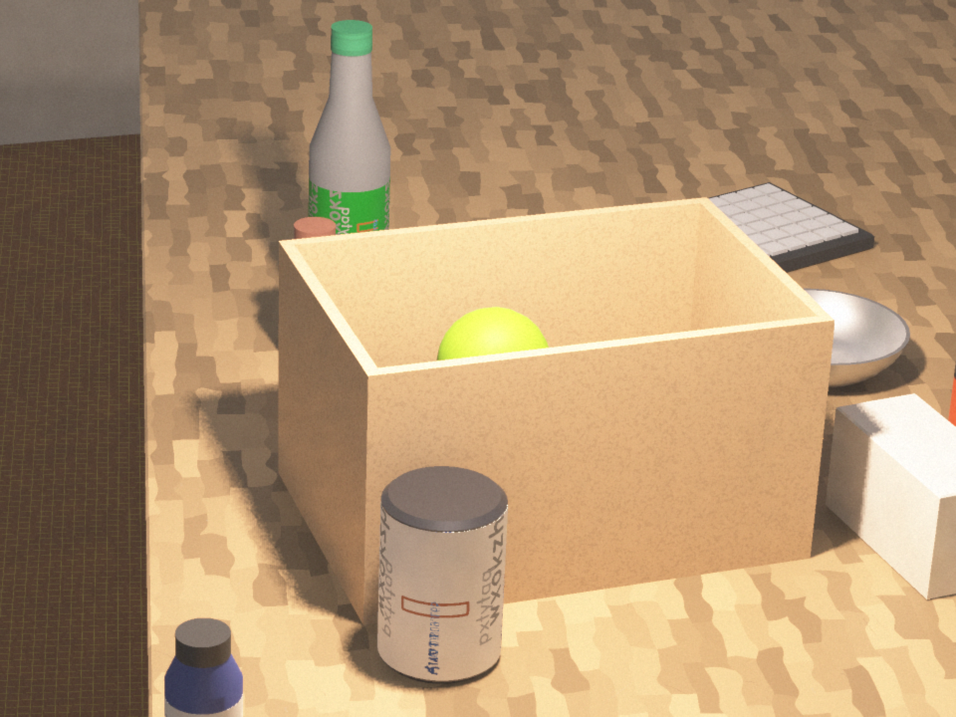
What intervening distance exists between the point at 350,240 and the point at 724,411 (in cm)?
27.2

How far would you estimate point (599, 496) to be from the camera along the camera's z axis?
1.633 meters

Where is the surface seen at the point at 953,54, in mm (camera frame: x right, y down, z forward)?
(465, -297, 2593)

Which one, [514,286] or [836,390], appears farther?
[836,390]

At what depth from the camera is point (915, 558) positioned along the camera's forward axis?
167.1cm

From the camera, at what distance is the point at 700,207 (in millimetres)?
1794

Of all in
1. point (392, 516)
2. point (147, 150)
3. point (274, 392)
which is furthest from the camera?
point (147, 150)

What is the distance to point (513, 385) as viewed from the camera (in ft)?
5.176

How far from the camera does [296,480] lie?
1.739 m

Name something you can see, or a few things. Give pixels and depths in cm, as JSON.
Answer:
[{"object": "bottle", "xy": [203, 672], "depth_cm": 142.0}]

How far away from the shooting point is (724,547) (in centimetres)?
168.2

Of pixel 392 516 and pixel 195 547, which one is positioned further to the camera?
pixel 195 547

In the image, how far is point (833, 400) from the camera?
75.26 inches

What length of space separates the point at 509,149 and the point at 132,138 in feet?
7.806

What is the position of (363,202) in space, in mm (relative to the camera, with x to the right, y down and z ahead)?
(-83, -114, 1936)

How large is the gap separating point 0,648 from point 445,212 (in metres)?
1.185

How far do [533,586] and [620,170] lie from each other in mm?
718

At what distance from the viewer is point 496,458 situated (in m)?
1.596
